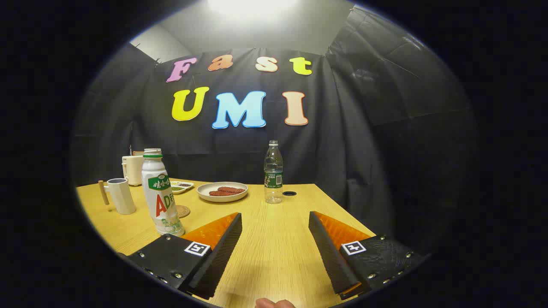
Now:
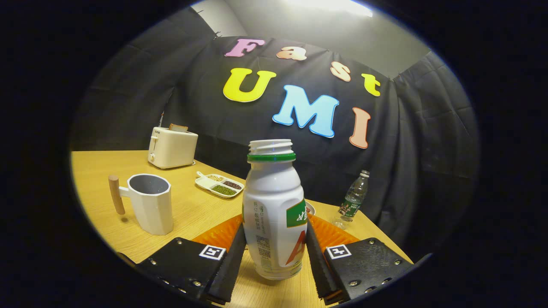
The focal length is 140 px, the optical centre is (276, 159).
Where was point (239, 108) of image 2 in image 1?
[186, 125]
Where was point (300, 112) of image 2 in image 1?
[232, 114]
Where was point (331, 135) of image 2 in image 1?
[263, 124]
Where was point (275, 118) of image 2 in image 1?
[214, 125]
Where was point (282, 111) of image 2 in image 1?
[218, 117]
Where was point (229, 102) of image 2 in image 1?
[178, 123]
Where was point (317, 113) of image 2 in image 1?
[247, 109]
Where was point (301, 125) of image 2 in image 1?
[235, 124]
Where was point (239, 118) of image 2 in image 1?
[190, 136]
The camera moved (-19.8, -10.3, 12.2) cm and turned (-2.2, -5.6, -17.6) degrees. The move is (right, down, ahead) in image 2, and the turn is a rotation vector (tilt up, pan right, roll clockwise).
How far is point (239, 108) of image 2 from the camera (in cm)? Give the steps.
In image 1: (186, 125)
Lens distortion: too large to triangulate
Depth by eye ≈ 65.6 cm
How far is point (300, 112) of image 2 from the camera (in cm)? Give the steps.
In image 1: (232, 114)
Lens distortion: too large to triangulate
Depth by eye ≈ 64.9 cm
